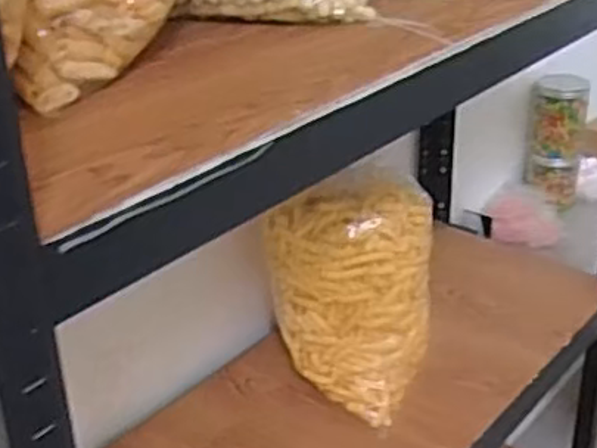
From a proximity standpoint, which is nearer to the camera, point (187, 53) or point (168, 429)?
point (187, 53)

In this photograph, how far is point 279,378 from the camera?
103.2cm

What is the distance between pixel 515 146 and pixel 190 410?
0.770 metres

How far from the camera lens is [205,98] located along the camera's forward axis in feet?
1.884

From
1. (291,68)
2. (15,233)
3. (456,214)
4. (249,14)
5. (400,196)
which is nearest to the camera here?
(15,233)

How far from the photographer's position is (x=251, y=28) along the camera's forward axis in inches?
28.99

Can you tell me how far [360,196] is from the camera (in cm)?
91.7

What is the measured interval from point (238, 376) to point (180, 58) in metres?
0.496

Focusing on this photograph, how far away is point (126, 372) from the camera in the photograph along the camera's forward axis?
1.006 meters

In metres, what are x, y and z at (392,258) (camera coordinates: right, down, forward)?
(0.098, 0.036, 0.909)

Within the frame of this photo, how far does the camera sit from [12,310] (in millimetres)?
411

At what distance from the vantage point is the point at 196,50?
0.679 m

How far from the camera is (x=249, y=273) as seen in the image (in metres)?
1.074

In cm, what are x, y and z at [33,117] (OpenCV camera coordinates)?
(-17.4, -7.0, 55.1)

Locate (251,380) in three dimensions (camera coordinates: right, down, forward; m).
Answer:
(-0.057, 0.186, 1.033)

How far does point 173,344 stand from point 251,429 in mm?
150

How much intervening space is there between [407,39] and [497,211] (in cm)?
85.7

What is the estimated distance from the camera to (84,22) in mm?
582

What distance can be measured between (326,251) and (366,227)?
0.156 ft

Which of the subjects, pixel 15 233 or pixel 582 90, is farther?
pixel 582 90

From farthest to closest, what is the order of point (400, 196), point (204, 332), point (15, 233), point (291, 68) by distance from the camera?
point (204, 332) > point (400, 196) > point (291, 68) > point (15, 233)

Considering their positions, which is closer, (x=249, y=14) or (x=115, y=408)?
(x=249, y=14)

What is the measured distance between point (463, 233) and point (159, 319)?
541 mm
